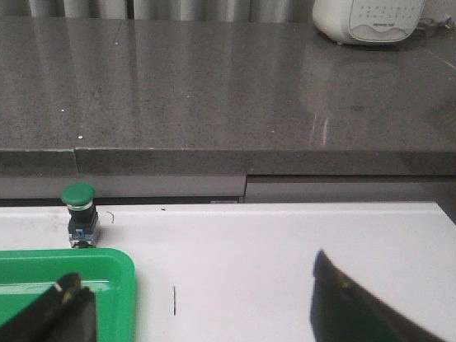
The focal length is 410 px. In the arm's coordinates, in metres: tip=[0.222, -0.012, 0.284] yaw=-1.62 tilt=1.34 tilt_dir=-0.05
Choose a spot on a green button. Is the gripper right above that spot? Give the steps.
Green button: pixel (78, 198)
Where the gripper would land: below the image
Error right in the image ≈ -0.135 m
Error up in the image ≈ 0.303 m
Image right, in the arm's axes = (cos(yaw), sin(yaw)) = (cos(-1.62), sin(-1.62)) = (-0.049, -0.999)
Image up, in the arm's axes = (-sin(yaw), cos(yaw)) = (0.999, -0.049)
Move = error right * image right + error up * image up = -0.135 * (-0.049, -0.999) + 0.303 * (0.999, -0.049) = (0.309, 0.120) m
Target = tip + move = (0.222, -0.012) + (0.309, 0.120) = (0.531, 0.108) m
Length of the move = sqrt(0.309^2 + 0.120^2) = 0.331 m
Lined up (within 0.02 m)? 0.331 >= 0.02, so no
